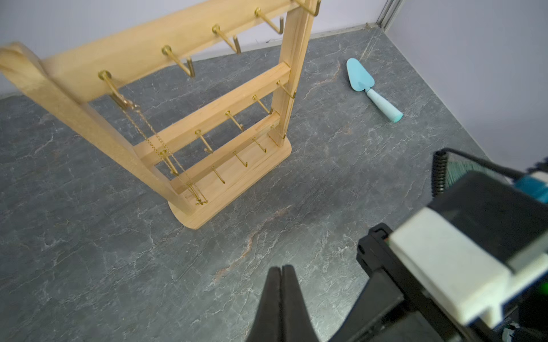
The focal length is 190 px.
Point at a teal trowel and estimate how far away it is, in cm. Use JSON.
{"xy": [362, 81], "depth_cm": 50.9}
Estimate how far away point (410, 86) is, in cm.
54.1
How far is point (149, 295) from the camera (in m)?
0.293
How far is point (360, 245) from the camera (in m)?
0.158
